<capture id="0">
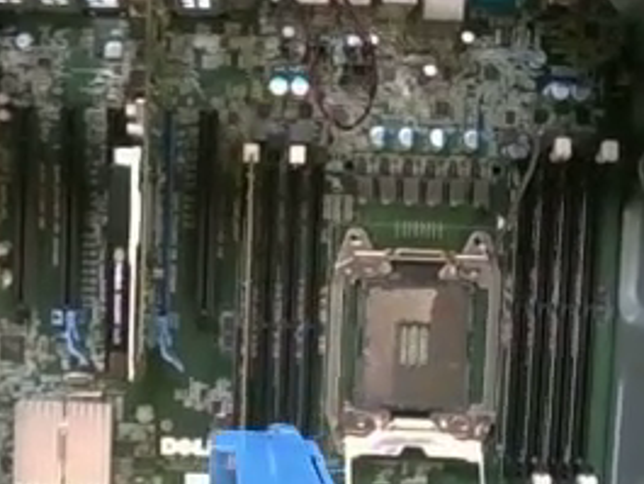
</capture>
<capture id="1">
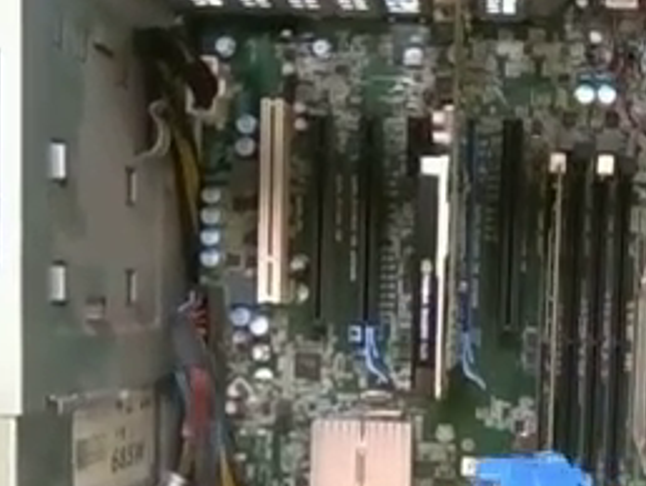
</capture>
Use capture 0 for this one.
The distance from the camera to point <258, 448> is 226 millimeters.
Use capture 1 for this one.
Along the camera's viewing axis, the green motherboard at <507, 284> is 428 millimeters out.
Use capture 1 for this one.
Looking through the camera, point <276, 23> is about 462 millimeters away.
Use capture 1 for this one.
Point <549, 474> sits 220 millimeters from the camera.
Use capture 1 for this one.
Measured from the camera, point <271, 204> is 443 millimeters away.
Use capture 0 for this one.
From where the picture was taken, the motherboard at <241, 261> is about 441 millimeters away.
